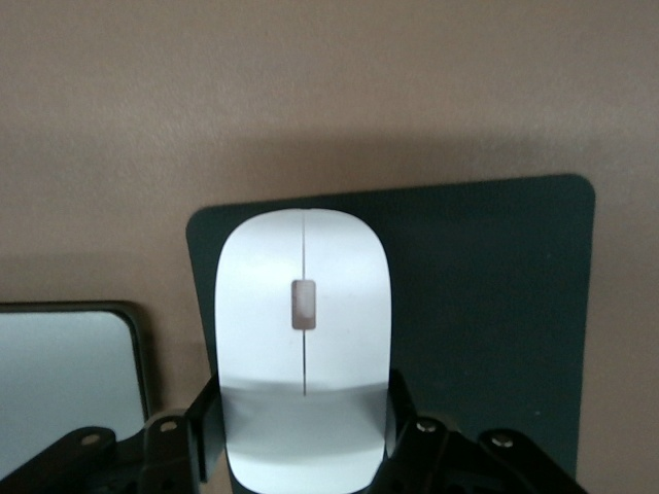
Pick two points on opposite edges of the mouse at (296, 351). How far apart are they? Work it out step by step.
True size ≈ 5.7 cm
Endpoints: (216, 351), (389, 351)
Size in the image = 389 − 216 = 173 px
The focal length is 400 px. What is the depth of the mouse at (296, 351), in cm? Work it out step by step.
Distance from the camera = focal length × true size ÷ size in the image = 400 × 5.7 ÷ 173 = 13.2 cm
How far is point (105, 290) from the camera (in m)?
0.163
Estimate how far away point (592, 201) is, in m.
0.162
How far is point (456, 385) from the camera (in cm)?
17.8
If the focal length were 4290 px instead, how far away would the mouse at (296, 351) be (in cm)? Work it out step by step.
Distance from the camera = focal length × true size ÷ size in the image = 4290 × 5.7 ÷ 173 = 141.3 cm
